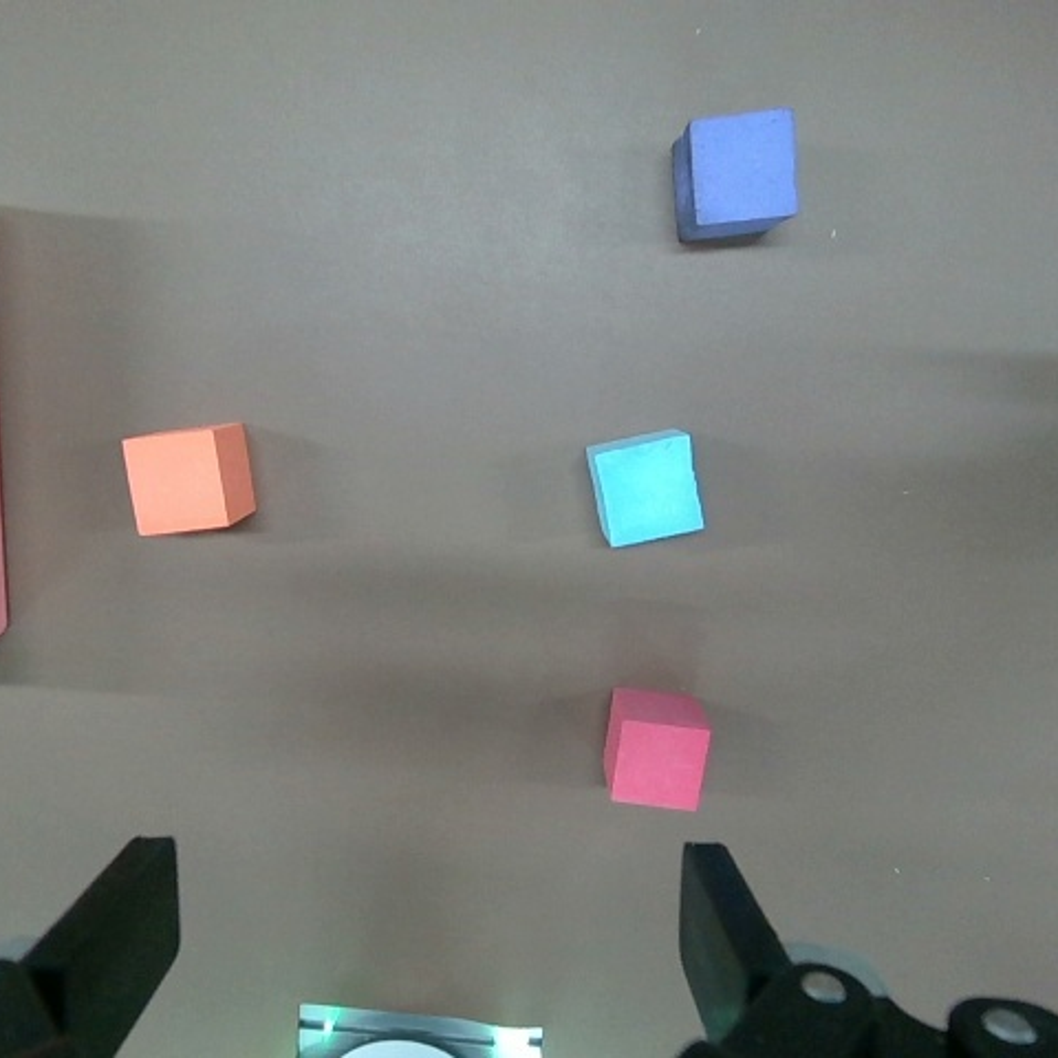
<question>How wide is the block near (644, 474) from the gripper's point of view? Roughly is fine.</question>
<answer>Approx. 62 millimeters</answer>
<question>Checking: how far is the block near (644, 474) from my camera right now? Roughly is fine.</question>
<answer>Approx. 522 millimeters</answer>
